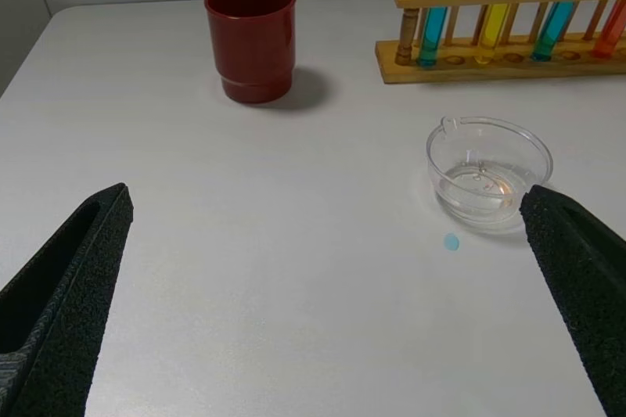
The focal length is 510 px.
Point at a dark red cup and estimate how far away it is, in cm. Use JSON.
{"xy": [250, 37], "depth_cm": 43.2}
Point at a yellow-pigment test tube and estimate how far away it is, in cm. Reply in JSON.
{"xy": [492, 26], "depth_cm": 49.0}
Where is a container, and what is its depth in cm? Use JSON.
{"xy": [487, 122], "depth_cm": 40.4}
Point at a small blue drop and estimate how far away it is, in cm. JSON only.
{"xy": [451, 242], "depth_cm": 36.2}
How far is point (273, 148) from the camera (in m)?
0.438
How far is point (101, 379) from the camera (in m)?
0.299
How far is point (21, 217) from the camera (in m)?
0.391
